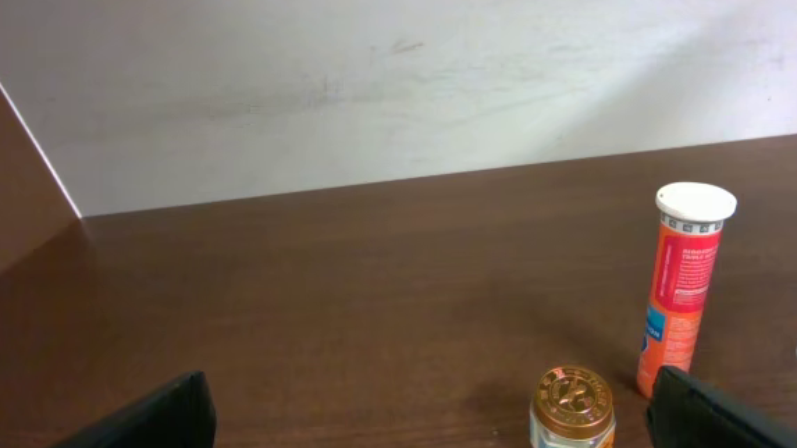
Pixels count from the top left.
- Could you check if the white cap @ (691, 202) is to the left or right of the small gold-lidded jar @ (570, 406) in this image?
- Right
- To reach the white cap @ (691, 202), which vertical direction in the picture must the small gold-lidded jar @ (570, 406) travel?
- Up
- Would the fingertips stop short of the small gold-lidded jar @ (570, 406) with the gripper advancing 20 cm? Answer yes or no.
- No
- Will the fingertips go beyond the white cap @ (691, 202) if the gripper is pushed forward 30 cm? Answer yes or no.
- Yes
